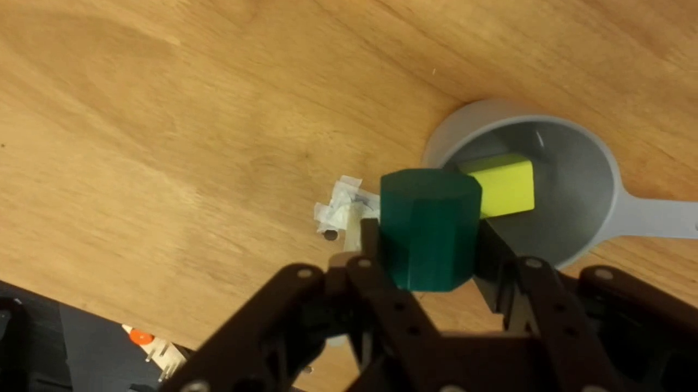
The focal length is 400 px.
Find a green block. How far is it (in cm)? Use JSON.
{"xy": [429, 196], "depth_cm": 14.0}
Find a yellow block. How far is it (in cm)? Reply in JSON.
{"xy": [503, 172], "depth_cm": 18.8}
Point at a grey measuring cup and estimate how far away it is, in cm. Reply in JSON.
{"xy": [587, 211], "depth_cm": 18.6}
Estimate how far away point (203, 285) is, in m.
0.289
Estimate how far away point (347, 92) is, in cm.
22.0
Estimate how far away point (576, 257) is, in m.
0.181
